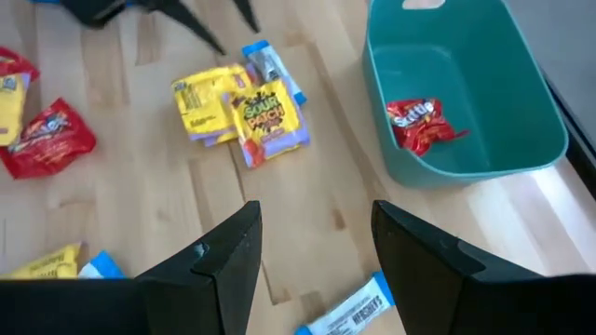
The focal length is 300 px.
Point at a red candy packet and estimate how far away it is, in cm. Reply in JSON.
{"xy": [57, 138], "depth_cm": 28.6}
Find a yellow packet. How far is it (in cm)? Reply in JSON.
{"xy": [199, 89], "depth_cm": 30.8}
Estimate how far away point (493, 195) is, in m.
0.318
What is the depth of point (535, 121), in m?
0.279
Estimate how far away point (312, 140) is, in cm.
32.3
